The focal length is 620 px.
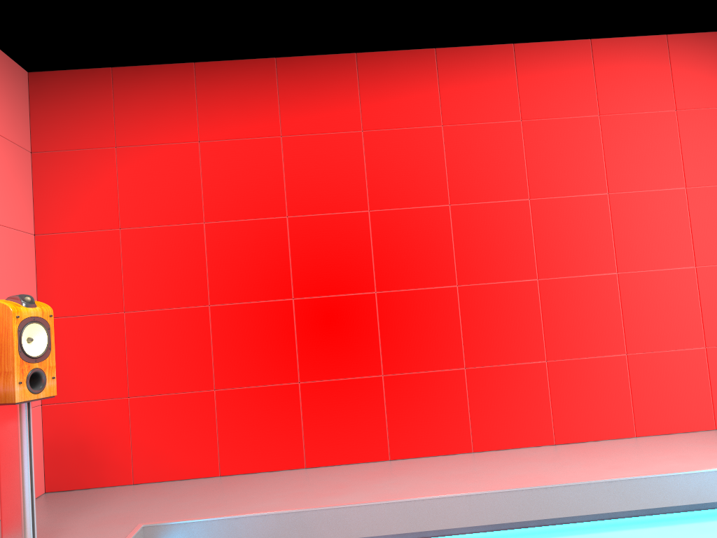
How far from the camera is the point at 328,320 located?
147 inches

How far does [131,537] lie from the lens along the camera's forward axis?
265 cm

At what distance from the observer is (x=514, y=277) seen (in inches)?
150

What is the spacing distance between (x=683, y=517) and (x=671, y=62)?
107 inches

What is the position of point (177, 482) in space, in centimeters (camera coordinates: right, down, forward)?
(-104, 123, 358)

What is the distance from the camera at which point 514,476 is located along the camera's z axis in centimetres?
313

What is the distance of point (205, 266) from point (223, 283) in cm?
15

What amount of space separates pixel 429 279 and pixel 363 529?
1519 millimetres

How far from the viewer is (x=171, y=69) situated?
3.81m

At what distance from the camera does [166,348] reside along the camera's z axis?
12.0ft

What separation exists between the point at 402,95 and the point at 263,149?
0.93 m

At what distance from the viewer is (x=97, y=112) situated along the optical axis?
3.77m

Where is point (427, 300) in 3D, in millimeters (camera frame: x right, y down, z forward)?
(418, 193, 3765)

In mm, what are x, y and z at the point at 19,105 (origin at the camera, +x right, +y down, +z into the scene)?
(-1980, -954, 3624)

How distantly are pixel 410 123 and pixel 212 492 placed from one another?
2422 millimetres

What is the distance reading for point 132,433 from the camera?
3622mm

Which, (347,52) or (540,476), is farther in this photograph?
(347,52)

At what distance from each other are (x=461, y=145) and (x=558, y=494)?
2.08m

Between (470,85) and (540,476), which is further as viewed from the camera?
(470,85)

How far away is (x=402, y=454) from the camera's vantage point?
3683 mm
